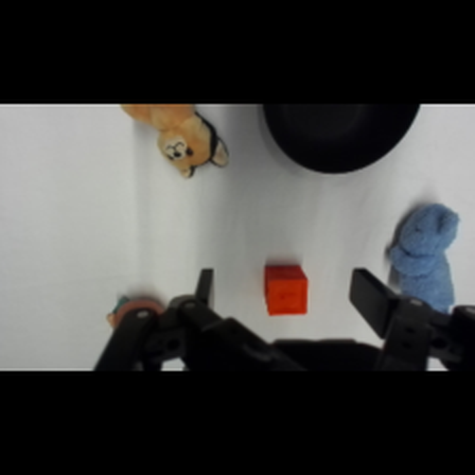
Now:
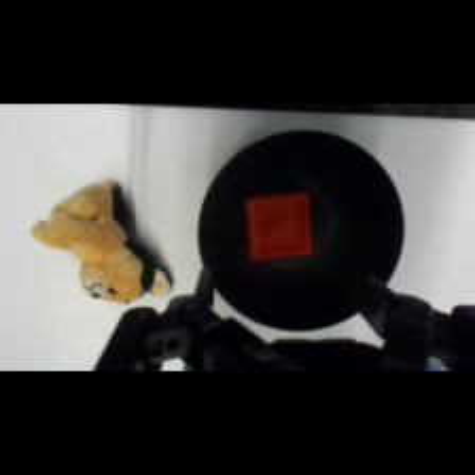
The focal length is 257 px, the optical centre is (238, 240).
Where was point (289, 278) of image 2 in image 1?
[324, 146]
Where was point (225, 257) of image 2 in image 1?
[276, 124]
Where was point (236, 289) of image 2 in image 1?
[287, 146]
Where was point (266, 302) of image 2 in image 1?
[310, 158]
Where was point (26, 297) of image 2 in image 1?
[103, 178]
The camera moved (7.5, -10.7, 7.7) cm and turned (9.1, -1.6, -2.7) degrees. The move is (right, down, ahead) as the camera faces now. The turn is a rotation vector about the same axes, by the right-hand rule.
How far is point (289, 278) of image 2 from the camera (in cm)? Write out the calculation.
Same point in image 1: (324, 146)
Lens distortion: small
Without the rotation = (324, 146) rotated by (-9.1, 1.6, 2.7) degrees = (331, 194)
Shift in y = 194 − 278 = -84 px
Pixels from centre = 194 − 240 = -46 px
Depth = (focal length × move down − pixels from centre × move ahead) / shift = (257 × (-10.7) − (-46) × 7.7) / (-84) = (-2749.9 − (-354.2)) / (-84) = -2395.7 / (-84) = 28.5 cm
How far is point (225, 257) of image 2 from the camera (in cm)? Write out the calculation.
Same point in image 1: (276, 124)
Lens distortion: small
Without the rotation = (276, 124) rotated by (-9.1, 1.6, 2.7) degrees = (285, 172)
Shift in y = 172 − 257 = -85 px
Pixels from centre = 172 − 240 = -68 px
Depth = (focal length × move down − pixels from centre × move ahead) / shift = (257 × (-10.7) − (-68) × 7.7) / (-85) = (-2749.9 − (-523.6)) / (-85) = -2226.3 / (-85) = 26.2 cm
